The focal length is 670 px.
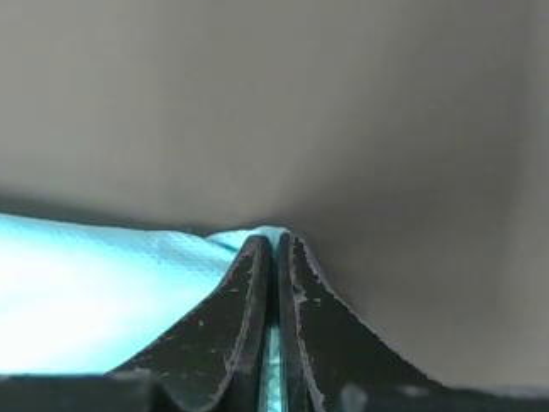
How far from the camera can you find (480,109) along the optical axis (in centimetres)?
13.4

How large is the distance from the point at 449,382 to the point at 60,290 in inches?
3.77

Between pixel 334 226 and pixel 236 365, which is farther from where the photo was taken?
pixel 334 226

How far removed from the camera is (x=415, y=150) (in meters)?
0.140

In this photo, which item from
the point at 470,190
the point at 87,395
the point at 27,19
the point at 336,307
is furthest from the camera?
the point at 27,19

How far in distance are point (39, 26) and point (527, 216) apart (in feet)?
0.402

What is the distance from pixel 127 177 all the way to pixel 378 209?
62mm

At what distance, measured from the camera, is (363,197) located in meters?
0.147

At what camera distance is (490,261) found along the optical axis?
142 mm

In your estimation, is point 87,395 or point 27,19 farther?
point 27,19

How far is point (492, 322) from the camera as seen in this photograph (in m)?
0.145

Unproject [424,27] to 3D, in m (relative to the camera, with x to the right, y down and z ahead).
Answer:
(0.031, -0.037, 0.133)

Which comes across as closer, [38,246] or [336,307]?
[336,307]

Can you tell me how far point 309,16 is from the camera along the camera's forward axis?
14.0cm

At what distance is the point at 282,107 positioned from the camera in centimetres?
14.7

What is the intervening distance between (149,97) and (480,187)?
7.8 centimetres

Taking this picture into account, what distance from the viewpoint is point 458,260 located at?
14.4 centimetres

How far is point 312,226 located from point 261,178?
16 mm

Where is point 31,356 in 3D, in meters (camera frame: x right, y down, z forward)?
(-0.063, 0.039, 0.176)

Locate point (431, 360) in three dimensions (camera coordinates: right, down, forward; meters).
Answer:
(0.036, 0.035, 0.152)

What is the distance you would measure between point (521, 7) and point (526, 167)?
0.032m

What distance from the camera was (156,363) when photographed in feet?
0.263

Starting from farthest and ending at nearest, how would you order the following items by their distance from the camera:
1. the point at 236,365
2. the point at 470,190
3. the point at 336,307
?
the point at 470,190
the point at 336,307
the point at 236,365
